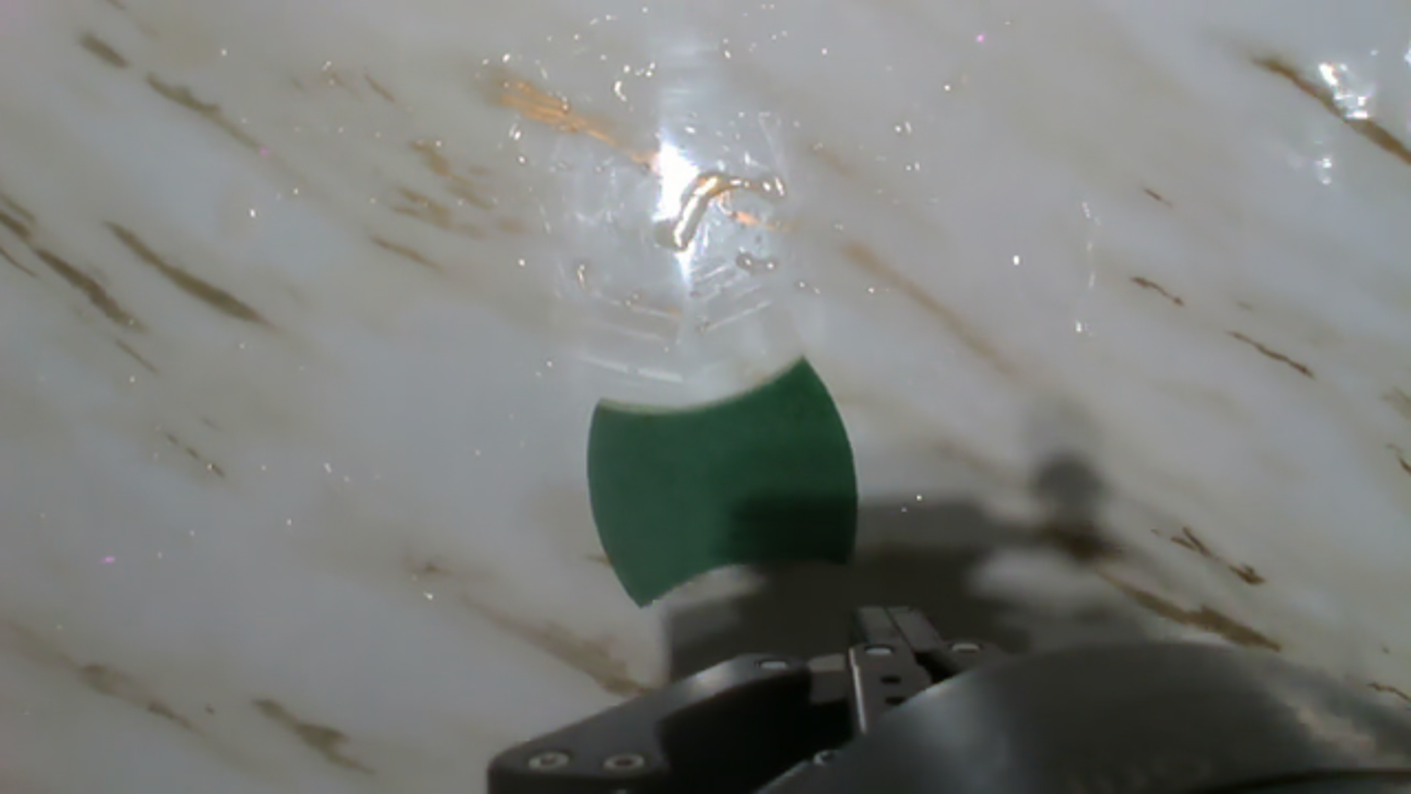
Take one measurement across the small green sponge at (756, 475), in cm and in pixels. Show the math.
True size ≈ 10.5 cm
Edges: (594, 508), (851, 456)
Apparent size = √((851 - 594)² + (508 - 456)²) = 262 px
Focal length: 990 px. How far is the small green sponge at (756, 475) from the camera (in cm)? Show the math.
Depth = focal length · true size / apparent size = 990 · 10.5 / 262 = 39.7 cm
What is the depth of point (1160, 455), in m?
0.40
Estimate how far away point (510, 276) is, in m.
0.39
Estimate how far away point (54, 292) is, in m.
0.39
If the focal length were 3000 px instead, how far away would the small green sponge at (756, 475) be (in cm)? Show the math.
Depth = focal length · true size / apparent size = 3000 · 10.5 / 262 = 120.2 cm
